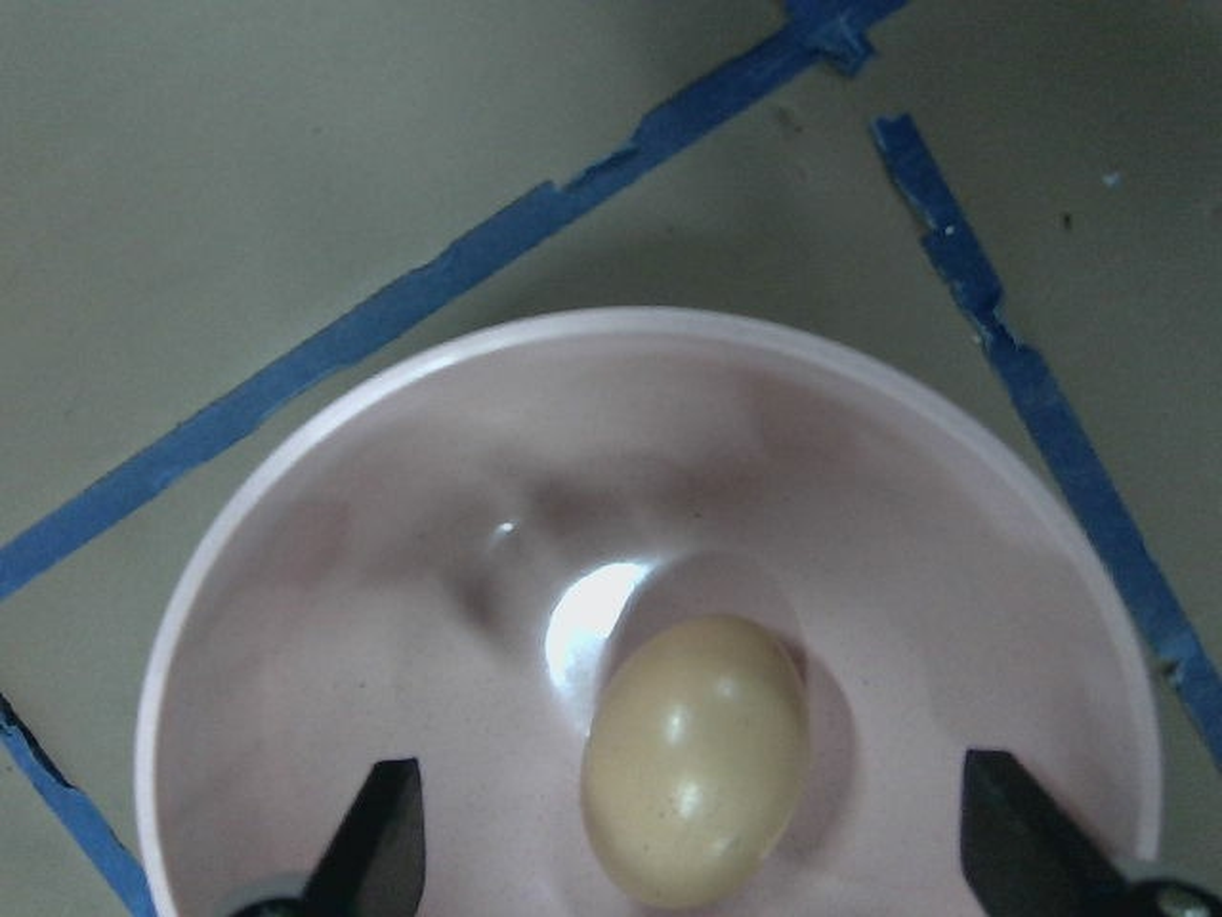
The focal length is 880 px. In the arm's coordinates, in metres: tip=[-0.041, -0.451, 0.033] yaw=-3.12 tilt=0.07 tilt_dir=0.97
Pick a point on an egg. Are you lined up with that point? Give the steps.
Egg: at (694, 753)
Where the gripper would land: (684, 778)
Offset right in the image ≈ 0.002 m
Offset up in the image ≈ 0.006 m
Image right, in the arm's axes = (cos(yaw), sin(yaw)) = (cos(-3.12), sin(-3.12)) = (-1.000, -0.022)
Image up, in the arm's axes = (-sin(yaw), cos(yaw)) = (0.022, -1.000)
Move = offset right × image right + offset up × image up = 0.002 × (-1.000, -0.022) + 0.006 × (0.022, -1.000) = (-0.002, -0.006) m
New position = tip + move = (-0.041, -0.451) + (-0.002, -0.006) = (-0.043, -0.457) m
Length of the move = √((-0.002)² + (-0.006)²) = 0.006 m
Lined up (within 0.02 m)? 0.006 < 0.02, so yes
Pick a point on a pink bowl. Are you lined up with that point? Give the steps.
Pink bowl: at (382, 572)
Where the gripper would land: (684, 778)
Offset right in the image ≈ -0.058 m
Offset up in the image ≈ 0.034 m
Image right, in the arm's axes = (cos(yaw), sin(yaw)) = (cos(-3.12), sin(-3.12)) = (-1.000, -0.022)
Image up, in the arm's axes = (-sin(yaw), cos(yaw)) = (0.022, -1.000)
Move = offset right × image right + offset up × image up = -0.058 × (-1.000, -0.022) + 0.034 × (0.022, -1.000) = (0.059, -0.033) m
New position = tip + move = (-0.041, -0.451) + (0.059, -0.033) = (0.018, -0.484) m
Length of the move = √(0.059² + (-0.033)²) = 0.068 m
Lined up (within 0.02 m)? 0.068 ≥ 0.02, so no
